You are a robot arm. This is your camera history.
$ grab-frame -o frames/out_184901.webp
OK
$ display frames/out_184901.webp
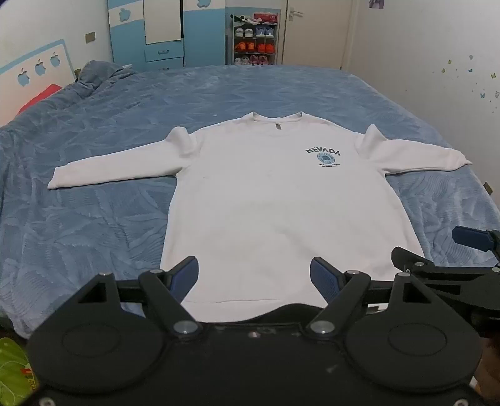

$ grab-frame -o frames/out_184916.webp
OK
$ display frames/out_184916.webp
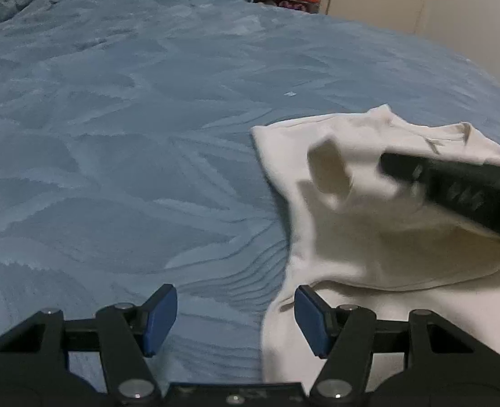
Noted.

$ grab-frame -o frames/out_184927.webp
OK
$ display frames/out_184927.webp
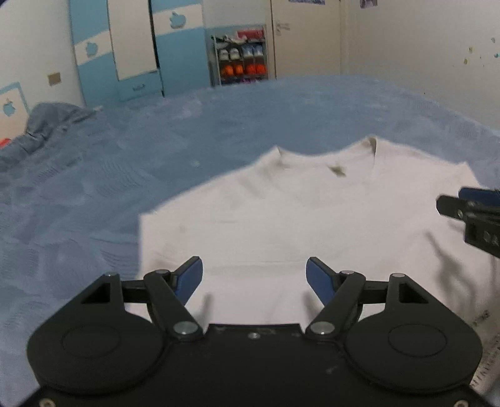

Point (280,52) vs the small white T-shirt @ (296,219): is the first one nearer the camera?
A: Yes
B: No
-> B
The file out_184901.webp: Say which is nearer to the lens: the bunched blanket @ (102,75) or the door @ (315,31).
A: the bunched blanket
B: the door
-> A
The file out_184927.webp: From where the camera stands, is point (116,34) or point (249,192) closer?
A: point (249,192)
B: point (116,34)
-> A
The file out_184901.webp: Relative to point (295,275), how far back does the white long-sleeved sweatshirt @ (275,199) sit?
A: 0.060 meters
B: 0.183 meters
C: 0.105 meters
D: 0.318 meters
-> C
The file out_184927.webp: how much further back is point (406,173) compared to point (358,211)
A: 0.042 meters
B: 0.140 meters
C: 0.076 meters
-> A
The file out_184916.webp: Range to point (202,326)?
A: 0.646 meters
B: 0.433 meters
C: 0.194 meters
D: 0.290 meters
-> C
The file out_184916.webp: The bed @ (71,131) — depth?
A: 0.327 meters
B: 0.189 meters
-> A
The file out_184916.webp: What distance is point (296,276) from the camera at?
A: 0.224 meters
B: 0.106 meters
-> A
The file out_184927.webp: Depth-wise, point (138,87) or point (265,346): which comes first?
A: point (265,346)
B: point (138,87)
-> A
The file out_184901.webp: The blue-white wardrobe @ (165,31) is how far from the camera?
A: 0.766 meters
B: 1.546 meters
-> B
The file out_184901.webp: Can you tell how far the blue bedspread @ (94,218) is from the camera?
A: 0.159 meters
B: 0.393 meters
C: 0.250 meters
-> B
